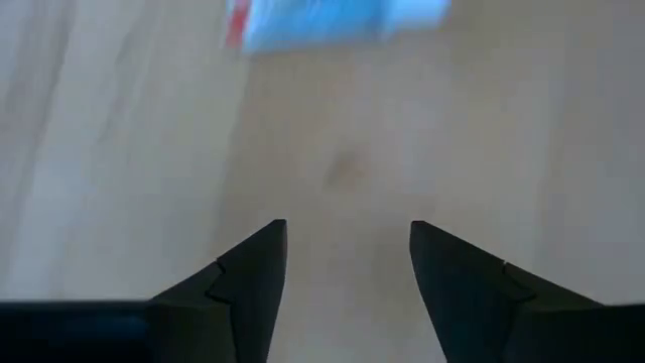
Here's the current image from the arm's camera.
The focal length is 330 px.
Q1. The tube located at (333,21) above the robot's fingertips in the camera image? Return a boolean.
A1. True

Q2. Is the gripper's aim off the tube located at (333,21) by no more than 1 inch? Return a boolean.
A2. False

